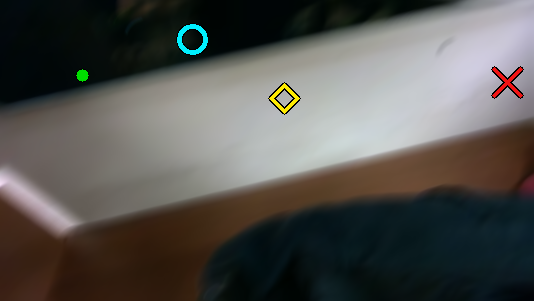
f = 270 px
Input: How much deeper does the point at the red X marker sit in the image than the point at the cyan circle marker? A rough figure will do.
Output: Estimated 120 mm.
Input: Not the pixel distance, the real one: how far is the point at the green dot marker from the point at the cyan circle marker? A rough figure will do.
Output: Approximately 262 mm.
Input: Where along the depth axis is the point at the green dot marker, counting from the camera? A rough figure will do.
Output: Looks like 599 mm.
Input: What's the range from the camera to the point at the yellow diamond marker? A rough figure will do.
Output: 619 mm.
